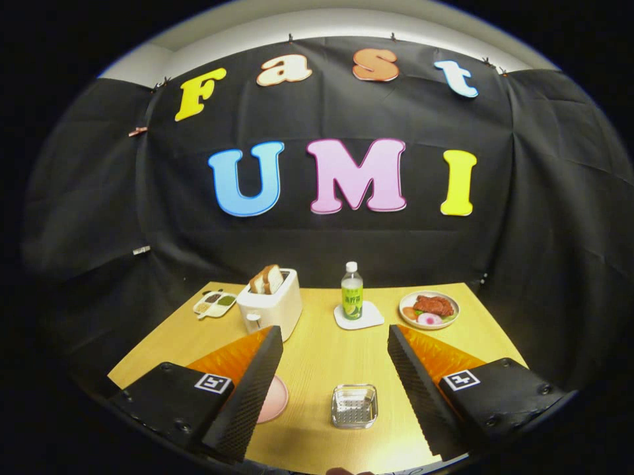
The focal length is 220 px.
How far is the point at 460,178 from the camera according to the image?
0.695m

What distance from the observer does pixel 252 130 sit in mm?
760

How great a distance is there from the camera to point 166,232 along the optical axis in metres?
0.971

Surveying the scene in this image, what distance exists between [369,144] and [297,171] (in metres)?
0.294

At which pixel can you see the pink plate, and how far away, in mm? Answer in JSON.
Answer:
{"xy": [275, 399], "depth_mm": 325}

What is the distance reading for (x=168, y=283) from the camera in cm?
98.4

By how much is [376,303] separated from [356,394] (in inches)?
18.29

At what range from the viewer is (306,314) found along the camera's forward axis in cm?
69.8

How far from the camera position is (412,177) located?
73.0cm

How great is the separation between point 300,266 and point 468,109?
1.093 meters

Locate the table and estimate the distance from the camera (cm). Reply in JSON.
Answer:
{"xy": [318, 349], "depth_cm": 50.4}

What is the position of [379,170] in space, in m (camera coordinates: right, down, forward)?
(0.225, -0.287, 0.742)

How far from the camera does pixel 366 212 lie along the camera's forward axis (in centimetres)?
80.0

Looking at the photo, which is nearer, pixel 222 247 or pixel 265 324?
pixel 265 324

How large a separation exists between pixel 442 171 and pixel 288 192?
0.610 m

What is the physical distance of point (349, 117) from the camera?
0.695 meters

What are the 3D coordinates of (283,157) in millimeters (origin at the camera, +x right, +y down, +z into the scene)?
(-134, -355, 781)

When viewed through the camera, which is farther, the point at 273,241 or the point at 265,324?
the point at 273,241

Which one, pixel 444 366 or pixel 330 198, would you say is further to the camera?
pixel 330 198

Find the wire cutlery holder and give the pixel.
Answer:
[354, 406]
